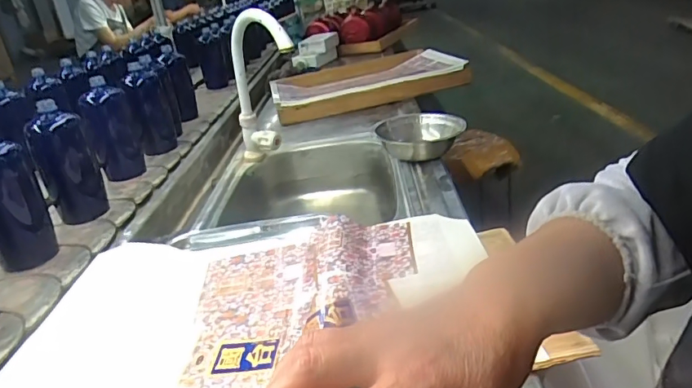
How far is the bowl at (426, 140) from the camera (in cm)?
87.8
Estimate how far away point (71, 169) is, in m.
0.76
